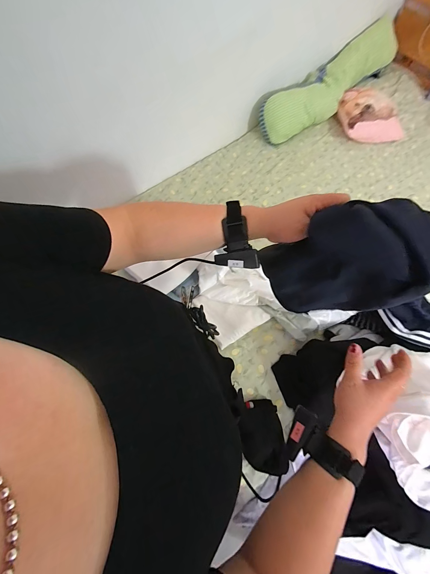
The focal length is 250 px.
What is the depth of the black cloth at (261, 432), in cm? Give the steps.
Opposite edges: (240, 389), (258, 472)
Actual span ≈ 22.8 cm
Apparent span = √((258 - 240)² + (472 - 389)²) = 85 px
Depth = focal length · actual span / apparent span = 250 · 22.8 / 85 = 67.1 cm
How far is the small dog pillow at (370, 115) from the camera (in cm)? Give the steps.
Opposite edges: (337, 115), (397, 115)
Actual span ≈ 27.5 cm
Apparent span = 397 - 337 = 60 px
Depth = focal length · actual span / apparent span = 250 · 27.5 / 60 = 114.6 cm
